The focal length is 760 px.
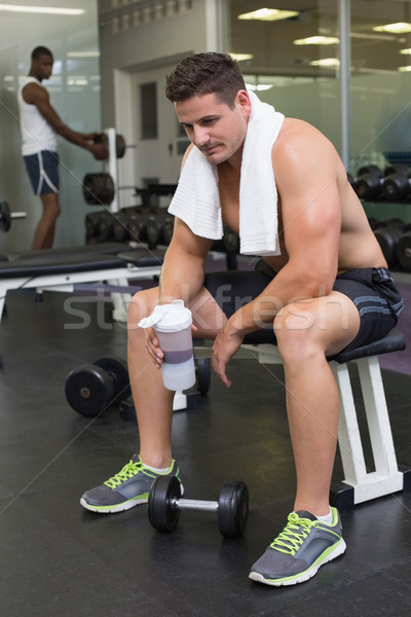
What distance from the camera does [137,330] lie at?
1564mm

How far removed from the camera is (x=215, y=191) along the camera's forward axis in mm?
1552

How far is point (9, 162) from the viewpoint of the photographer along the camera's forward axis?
5.66 metres

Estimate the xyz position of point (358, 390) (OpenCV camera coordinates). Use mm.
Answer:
(490, 262, 2438)

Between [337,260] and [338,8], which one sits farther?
[338,8]

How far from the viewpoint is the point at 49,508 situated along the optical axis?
1.58 metres

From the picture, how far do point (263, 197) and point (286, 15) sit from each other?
453 centimetres

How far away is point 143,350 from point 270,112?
54 cm

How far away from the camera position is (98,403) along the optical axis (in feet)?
7.14

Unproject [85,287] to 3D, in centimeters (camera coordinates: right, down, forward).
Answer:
(-46, -8, 293)

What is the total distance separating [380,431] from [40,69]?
12.7 ft

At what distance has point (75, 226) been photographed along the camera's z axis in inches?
235

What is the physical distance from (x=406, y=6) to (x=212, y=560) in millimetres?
4252

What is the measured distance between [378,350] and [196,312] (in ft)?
1.27

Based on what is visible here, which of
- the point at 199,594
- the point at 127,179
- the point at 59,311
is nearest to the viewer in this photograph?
the point at 199,594

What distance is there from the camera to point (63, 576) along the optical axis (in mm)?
1285

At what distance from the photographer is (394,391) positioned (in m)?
2.38

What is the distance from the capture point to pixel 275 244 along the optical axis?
147 cm

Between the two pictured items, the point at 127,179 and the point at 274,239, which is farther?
the point at 127,179

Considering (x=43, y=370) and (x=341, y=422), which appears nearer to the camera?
(x=341, y=422)

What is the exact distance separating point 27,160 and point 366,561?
13.7 feet

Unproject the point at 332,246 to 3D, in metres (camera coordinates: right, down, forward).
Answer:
(0.23, -0.11, 1.36)

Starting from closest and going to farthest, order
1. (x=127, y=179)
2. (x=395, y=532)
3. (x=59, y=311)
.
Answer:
1. (x=395, y=532)
2. (x=59, y=311)
3. (x=127, y=179)
